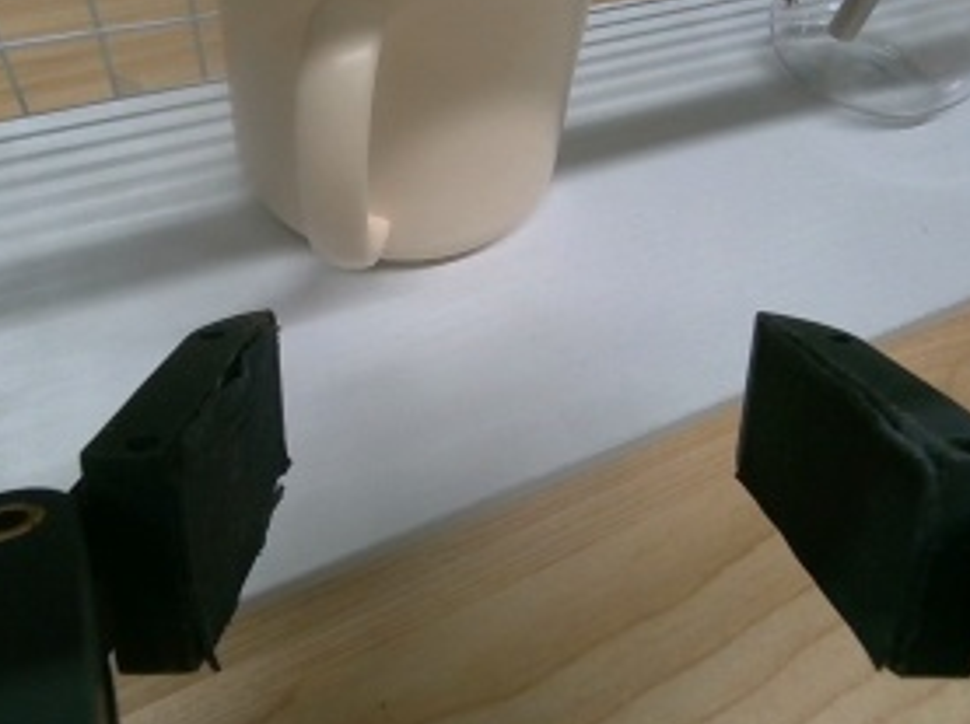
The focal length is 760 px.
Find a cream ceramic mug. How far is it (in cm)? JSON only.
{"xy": [404, 68], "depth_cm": 14.4}
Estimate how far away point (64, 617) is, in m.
0.054
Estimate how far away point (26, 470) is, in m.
0.154
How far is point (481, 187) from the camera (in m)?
0.178
